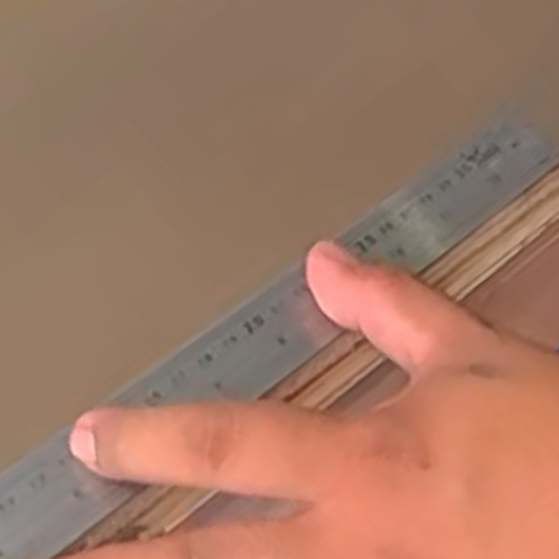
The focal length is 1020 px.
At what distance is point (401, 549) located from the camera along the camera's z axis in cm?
23.4

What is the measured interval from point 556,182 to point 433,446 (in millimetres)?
156

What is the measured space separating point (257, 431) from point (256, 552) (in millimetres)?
28

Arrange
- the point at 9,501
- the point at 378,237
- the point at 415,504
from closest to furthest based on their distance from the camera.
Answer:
the point at 415,504 < the point at 9,501 < the point at 378,237

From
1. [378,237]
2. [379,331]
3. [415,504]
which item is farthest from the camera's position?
[378,237]

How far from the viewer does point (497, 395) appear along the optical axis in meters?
0.25

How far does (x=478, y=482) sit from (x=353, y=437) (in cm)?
3.0

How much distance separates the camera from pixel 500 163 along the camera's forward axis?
0.36 metres

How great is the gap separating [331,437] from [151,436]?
0.04 metres

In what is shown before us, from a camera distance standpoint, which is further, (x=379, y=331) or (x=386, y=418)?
(x=379, y=331)

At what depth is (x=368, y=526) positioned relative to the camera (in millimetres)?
235

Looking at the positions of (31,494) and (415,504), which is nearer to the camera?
(415,504)

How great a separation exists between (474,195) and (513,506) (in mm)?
141

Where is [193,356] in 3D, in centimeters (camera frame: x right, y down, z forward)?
(-2.5, 2.2, 29.5)

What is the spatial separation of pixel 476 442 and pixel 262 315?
8.8 centimetres

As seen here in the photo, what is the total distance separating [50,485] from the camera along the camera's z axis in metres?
0.26

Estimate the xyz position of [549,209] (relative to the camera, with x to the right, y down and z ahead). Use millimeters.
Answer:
(94, -24, 366)

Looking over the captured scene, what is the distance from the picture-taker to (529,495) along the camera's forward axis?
23.6 cm

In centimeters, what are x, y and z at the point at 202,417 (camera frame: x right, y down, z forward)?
(-1.8, 3.3, 23.9)

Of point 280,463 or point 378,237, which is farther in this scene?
point 378,237

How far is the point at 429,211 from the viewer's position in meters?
0.34

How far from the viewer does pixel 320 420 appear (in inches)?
9.57

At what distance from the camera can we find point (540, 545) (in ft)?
0.77
